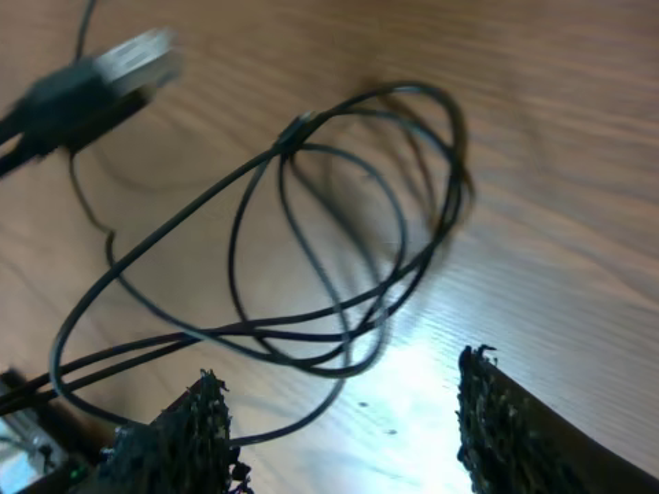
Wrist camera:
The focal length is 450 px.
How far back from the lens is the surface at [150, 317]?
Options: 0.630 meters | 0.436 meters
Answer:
0.436 meters
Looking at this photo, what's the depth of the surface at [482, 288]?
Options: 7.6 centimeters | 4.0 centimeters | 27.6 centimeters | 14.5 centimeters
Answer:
27.6 centimeters
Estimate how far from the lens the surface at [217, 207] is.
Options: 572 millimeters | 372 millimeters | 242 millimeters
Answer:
372 millimeters
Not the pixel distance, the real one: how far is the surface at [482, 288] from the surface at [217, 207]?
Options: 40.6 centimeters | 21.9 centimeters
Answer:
21.9 centimeters
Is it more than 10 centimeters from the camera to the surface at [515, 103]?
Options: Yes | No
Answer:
Yes
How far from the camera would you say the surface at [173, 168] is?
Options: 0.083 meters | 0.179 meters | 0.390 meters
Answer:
0.390 meters
